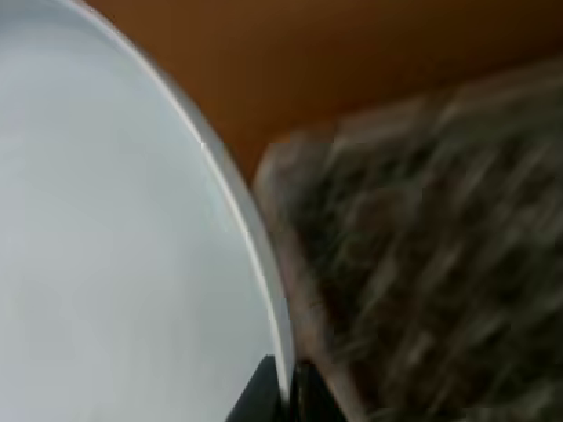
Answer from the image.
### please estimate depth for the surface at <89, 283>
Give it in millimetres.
134 millimetres

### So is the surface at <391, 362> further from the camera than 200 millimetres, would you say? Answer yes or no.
Yes

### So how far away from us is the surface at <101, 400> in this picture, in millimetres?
142 millimetres

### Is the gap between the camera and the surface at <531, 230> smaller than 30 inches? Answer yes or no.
Yes

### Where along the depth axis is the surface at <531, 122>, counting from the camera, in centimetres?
38.3 centimetres

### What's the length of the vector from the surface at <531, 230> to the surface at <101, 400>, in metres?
0.338 metres

